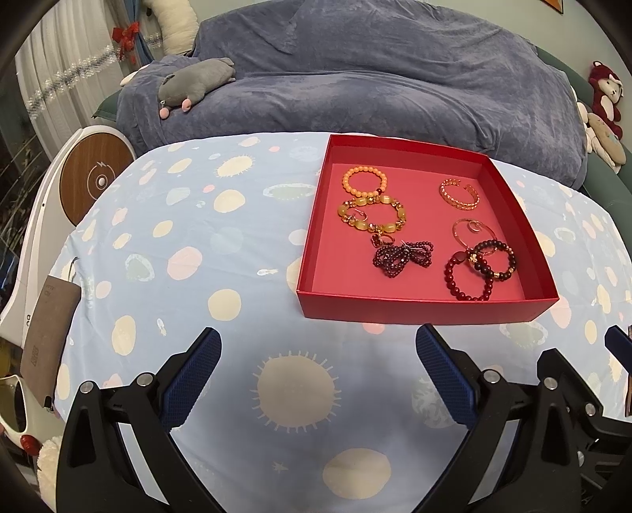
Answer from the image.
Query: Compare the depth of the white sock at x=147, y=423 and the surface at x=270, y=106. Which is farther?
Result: I can't answer that: there isn't a white sock in the photo.
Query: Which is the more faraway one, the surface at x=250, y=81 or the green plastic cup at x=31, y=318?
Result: I can't tell, because I don't see any green plastic cup.
Query: Guess how far the surface at x=328, y=339 is from the lens.
Result: ~7.5 inches
Query: distance from the surface at x=489, y=360 to the surface at x=456, y=327?
Result: ~1.8 inches
